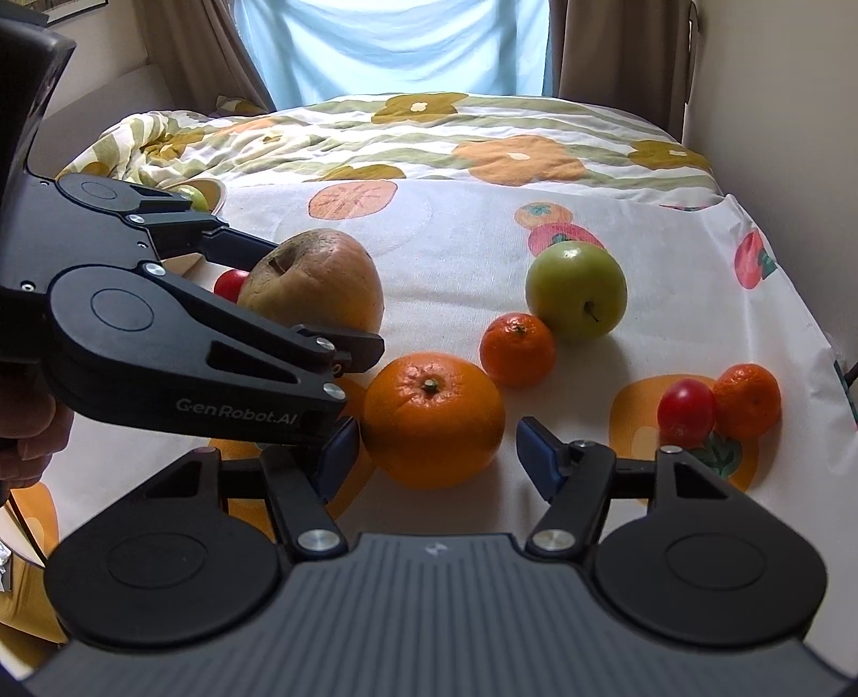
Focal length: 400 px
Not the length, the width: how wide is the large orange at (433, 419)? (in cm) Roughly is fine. 5 centimeters.
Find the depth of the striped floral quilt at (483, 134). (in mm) 891 millimeters.
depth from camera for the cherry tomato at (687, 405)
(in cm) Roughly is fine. 15 centimeters.
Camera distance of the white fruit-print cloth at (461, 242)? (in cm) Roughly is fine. 28 centimeters.
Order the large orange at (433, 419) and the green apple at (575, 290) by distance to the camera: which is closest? The large orange.
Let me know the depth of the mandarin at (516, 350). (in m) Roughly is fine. 0.18 meters.
